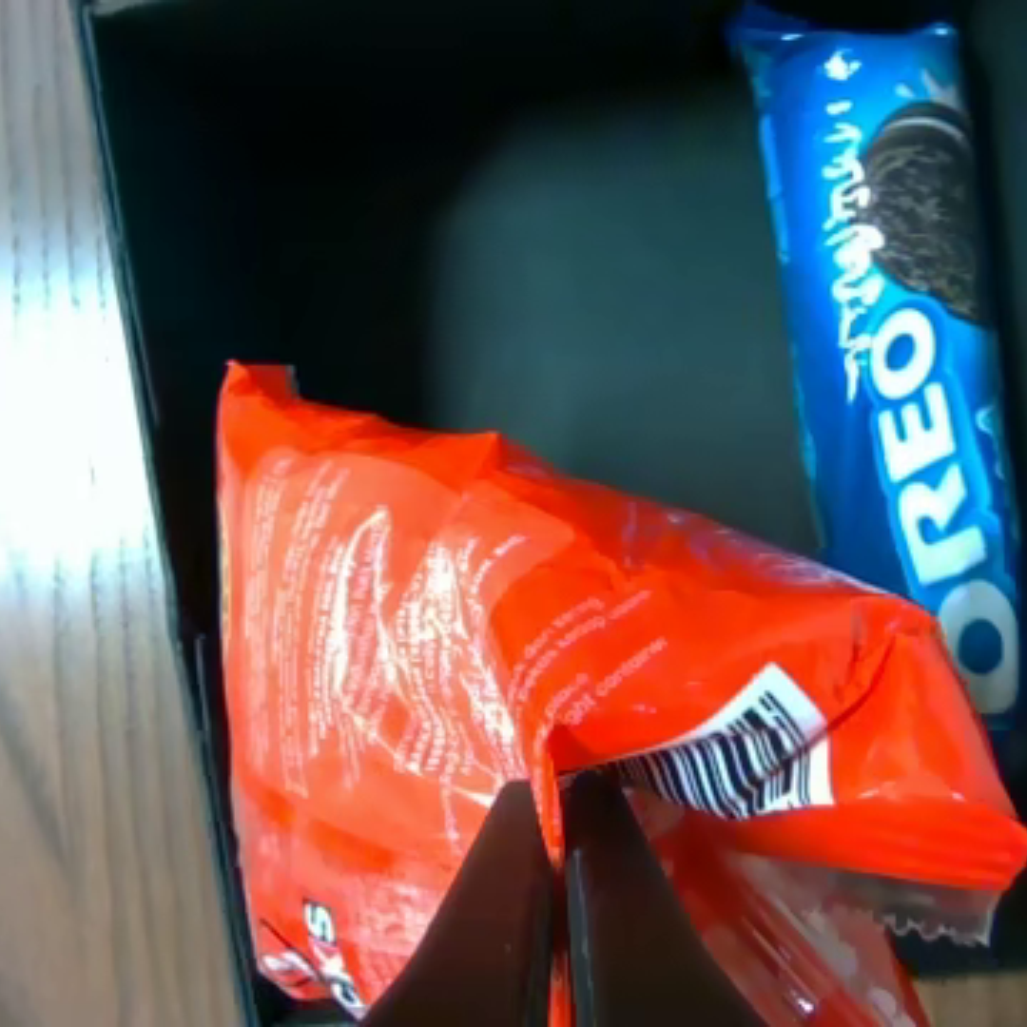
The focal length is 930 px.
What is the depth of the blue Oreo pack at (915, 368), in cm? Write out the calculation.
Real size ≈ 4.0 cm
Opposite edges: (798, 388), (995, 355)
Apparent size = sqrt((995 - 798)^2 + (388 - 355)^2) = 200 px
Distance = focal length * real size / apparent size = 930 * 4.0 / 200 = 18.6 cm
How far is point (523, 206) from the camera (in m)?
0.240
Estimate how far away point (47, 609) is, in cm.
26.3
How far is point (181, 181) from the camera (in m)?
0.195
